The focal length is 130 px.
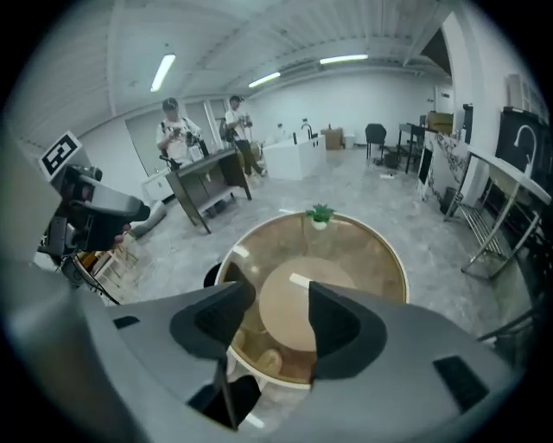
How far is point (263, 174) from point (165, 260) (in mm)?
2224

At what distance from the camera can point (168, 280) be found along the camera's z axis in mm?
915

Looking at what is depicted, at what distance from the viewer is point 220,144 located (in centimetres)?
407.1

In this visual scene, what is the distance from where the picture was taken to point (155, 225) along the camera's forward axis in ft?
6.249

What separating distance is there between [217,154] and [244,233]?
0.878 meters

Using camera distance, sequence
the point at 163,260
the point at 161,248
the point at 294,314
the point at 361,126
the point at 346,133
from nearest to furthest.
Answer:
the point at 294,314, the point at 163,260, the point at 161,248, the point at 361,126, the point at 346,133

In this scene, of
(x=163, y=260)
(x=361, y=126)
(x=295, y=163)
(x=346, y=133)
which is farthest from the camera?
(x=346, y=133)

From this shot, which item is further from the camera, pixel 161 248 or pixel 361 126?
pixel 361 126

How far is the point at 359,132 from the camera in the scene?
10.492ft

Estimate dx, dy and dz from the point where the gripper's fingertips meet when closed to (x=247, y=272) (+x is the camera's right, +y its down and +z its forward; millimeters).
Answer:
(-109, 167, 410)

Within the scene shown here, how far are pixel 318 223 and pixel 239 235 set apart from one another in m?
0.919

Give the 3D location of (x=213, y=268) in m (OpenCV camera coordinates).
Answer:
(-0.345, 0.271, 0.669)

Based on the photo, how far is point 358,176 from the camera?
178.4 cm

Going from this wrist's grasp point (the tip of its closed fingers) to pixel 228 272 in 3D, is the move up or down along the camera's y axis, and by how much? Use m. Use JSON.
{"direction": "down", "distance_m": 0.138}

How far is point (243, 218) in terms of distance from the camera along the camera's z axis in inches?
57.02

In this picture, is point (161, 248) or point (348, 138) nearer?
point (161, 248)

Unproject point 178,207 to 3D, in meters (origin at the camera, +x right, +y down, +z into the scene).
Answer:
(-1.982, -0.270, 2.304)

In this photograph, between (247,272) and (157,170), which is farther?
(157,170)

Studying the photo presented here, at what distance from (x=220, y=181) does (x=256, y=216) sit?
33.85 inches

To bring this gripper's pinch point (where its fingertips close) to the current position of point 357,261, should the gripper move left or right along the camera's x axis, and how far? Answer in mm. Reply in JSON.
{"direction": "right", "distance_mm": 343}

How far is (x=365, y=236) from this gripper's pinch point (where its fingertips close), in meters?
0.482

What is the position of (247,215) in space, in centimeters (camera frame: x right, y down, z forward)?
(-32.1, -6.2, 148.5)

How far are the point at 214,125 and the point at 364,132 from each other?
190.96 inches

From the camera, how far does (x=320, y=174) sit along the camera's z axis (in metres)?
2.063

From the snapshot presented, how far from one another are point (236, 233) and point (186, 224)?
37.56 inches

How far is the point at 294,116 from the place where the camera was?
3908 mm

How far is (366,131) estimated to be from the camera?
1.974m
